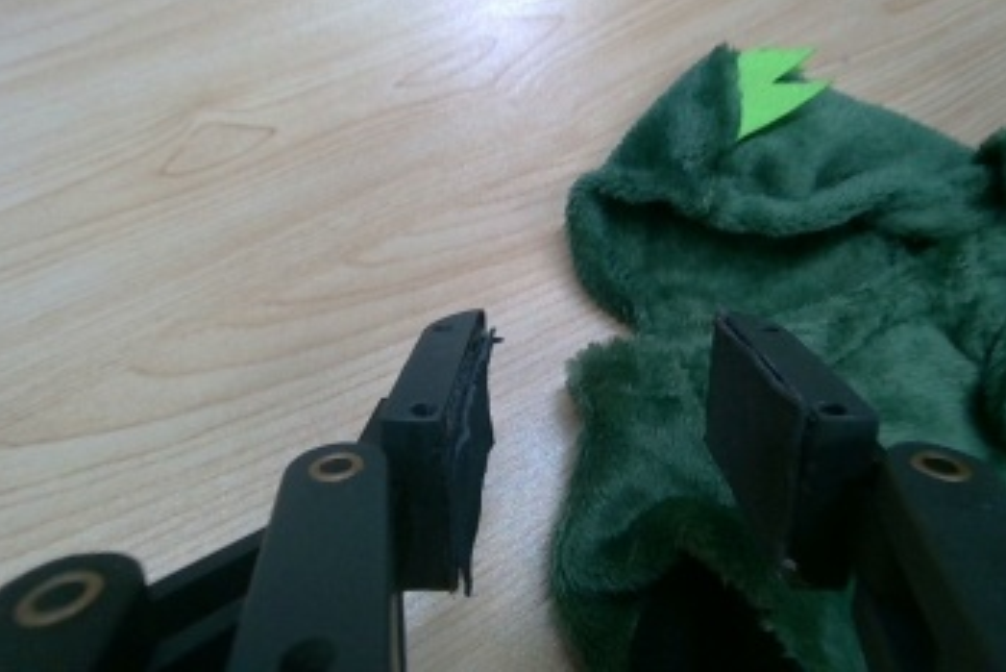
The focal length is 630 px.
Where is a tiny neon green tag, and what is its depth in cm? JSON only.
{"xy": [771, 99], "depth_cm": 16.3}
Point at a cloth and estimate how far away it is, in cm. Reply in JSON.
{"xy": [941, 258], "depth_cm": 14.5}
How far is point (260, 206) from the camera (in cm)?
16.3
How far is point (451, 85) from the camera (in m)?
0.19
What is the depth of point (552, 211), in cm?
17.0
